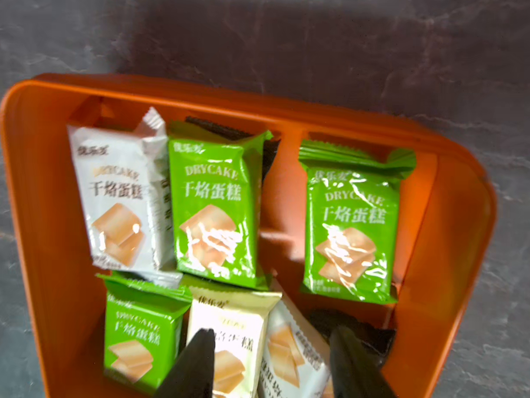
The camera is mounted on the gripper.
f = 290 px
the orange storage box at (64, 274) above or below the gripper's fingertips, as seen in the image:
Above
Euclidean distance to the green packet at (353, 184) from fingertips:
82 millimetres
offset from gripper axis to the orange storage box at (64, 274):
Left by 116 millimetres; down by 29 millimetres
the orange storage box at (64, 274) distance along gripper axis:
62 millimetres
